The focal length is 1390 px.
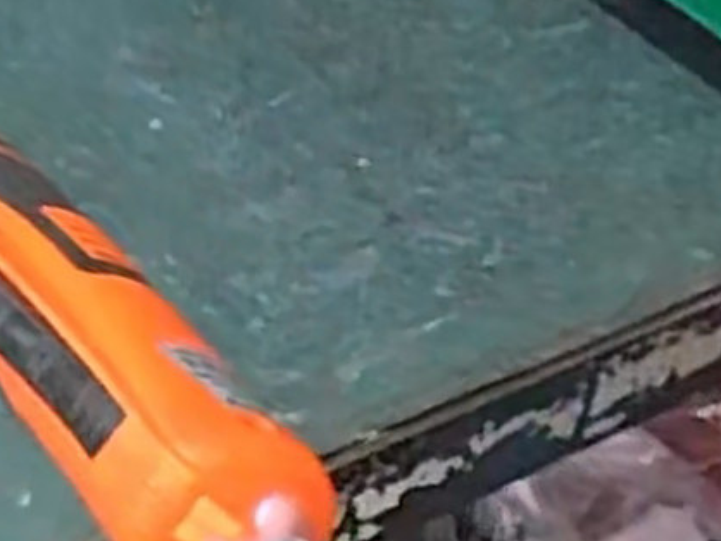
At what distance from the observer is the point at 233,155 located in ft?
1.363

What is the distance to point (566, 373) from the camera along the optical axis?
34.9cm

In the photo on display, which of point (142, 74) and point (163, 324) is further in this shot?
point (142, 74)

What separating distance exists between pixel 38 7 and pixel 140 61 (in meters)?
0.052

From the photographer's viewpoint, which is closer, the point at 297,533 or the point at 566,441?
the point at 297,533

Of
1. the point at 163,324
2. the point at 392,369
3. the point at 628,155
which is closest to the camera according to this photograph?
the point at 163,324

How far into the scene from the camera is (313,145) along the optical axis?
0.423 metres

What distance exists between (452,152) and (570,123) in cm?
4.4

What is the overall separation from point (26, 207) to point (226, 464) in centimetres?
9.7

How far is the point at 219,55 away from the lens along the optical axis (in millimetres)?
458

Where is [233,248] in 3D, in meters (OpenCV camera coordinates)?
(-0.035, -0.006, 0.381)

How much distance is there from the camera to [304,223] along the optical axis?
1.288ft

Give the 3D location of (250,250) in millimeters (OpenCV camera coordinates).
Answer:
(-30, -5, 381)

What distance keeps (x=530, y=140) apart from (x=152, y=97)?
0.119 m

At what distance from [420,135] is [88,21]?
0.426 feet

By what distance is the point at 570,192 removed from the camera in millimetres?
406

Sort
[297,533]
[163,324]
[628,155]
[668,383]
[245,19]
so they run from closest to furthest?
[297,533]
[163,324]
[668,383]
[628,155]
[245,19]

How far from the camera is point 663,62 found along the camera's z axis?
46.7 centimetres

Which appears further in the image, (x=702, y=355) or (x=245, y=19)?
(x=245, y=19)

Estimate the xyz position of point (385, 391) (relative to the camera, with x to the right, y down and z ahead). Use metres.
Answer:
(0.006, 0.029, 0.336)

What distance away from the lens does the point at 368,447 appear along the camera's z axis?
32.2cm

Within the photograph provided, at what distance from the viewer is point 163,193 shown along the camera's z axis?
39.7 cm

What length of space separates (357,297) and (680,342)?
3.42 inches
